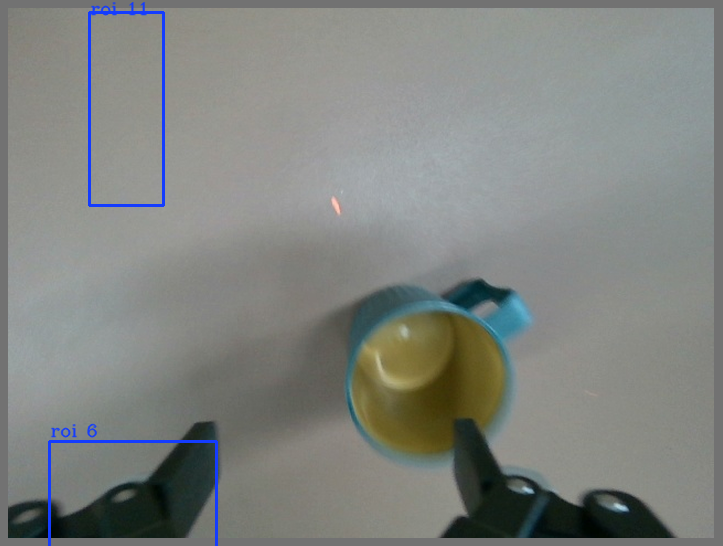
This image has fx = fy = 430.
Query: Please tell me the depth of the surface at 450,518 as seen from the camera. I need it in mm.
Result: Approximately 323 mm
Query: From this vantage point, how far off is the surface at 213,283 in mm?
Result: Approximately 297 mm
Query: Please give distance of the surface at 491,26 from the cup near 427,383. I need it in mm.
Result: Approximately 247 mm
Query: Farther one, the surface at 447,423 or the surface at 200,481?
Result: The surface at 447,423
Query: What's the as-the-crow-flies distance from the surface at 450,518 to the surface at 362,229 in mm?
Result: Approximately 229 mm
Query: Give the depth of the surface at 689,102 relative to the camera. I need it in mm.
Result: Approximately 294 mm
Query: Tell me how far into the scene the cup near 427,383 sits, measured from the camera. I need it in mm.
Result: Approximately 301 mm
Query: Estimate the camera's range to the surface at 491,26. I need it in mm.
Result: Approximately 284 mm
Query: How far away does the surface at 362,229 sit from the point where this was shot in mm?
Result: Approximately 296 mm
